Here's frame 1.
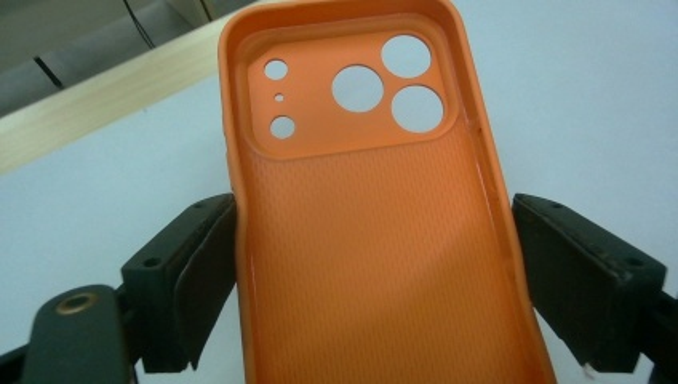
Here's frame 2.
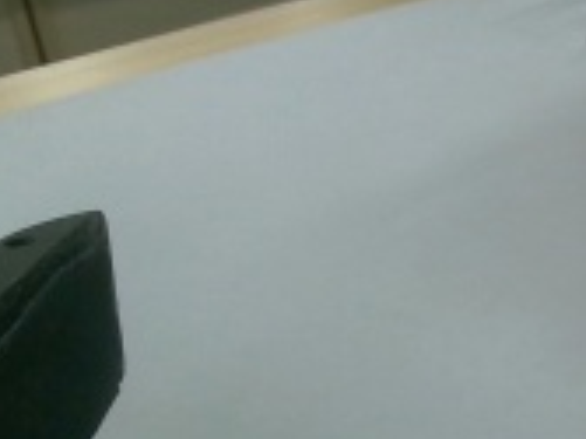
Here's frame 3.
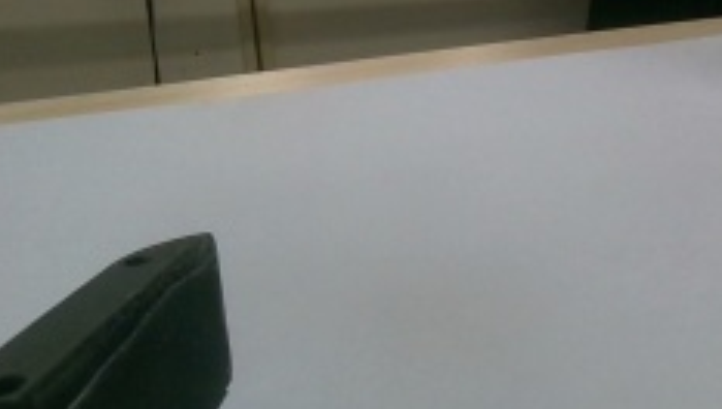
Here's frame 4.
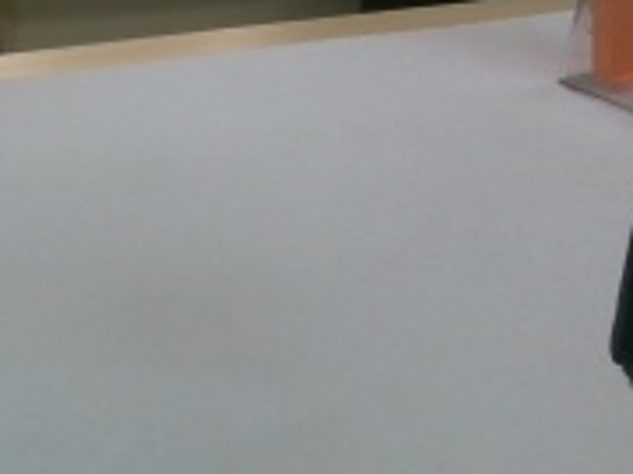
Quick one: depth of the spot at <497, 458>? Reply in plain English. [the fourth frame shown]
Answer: The z-distance from the camera to the spot at <497, 458> is 8.9 inches.
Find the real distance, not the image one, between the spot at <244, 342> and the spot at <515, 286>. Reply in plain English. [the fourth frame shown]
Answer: In the real scene, the spot at <244, 342> and the spot at <515, 286> are separated by 4.3 inches, point to point.
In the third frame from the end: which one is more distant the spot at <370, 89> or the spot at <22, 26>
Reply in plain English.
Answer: Depth comparison of the spot at <370, 89> and the spot at <22, 26>: the farther is the spot at <22, 26>.
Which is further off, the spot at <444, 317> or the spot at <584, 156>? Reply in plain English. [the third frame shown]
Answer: Of the spot at <444, 317> and the spot at <584, 156>, the one with the larger depth is the spot at <584, 156>.
